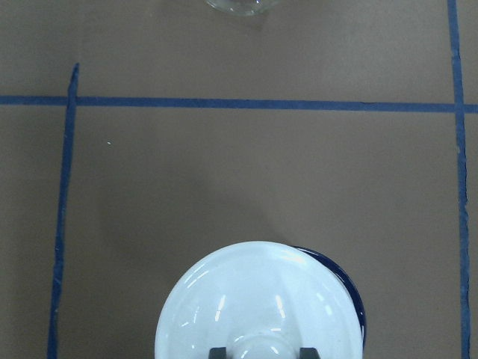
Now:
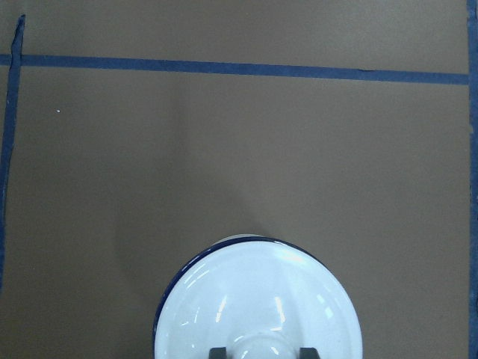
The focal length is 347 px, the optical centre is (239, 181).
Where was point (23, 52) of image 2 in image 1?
[78, 95]
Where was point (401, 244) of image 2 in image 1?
[401, 249]
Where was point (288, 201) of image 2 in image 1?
[306, 215]
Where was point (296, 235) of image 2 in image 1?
[313, 244]
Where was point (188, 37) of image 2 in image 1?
[217, 79]
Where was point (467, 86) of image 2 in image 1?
[454, 113]
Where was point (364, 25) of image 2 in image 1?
[365, 65]
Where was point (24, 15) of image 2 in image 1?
[78, 63]
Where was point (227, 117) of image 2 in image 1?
[252, 145]
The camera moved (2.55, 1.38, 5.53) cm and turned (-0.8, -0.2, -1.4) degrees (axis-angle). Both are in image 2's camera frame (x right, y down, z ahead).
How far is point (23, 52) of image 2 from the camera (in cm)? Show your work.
Match in image 1: (78, 95)
Lens distortion: small
With the camera's turn undone = (78, 95) rotated by (0.8, 0.2, 1.4) degrees = (81, 86)
Parallax in x = 81 − 23 = 58 px
Pixels from centre = 81 − 239 = -158 px
Depth = (focal length × move right − pixels from centre × move ahead) ÷ parallax = (347 × 2.55 − (-158) × 5.53) ÷ 58 = (884.85 − (-873.74)) ÷ 58 = 1758.59 ÷ 58 = 30.3 cm
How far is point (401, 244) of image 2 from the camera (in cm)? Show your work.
Match in image 1: (401, 249)
Lens distortion: small
With the camera's turn undone = (401, 249) rotated by (0.8, 0.2, 1.4) degrees = (400, 248)
Parallax in y = 248 − 244 = 4 px, too small to triangulate
Estimated depth ≈ 29.3 cm
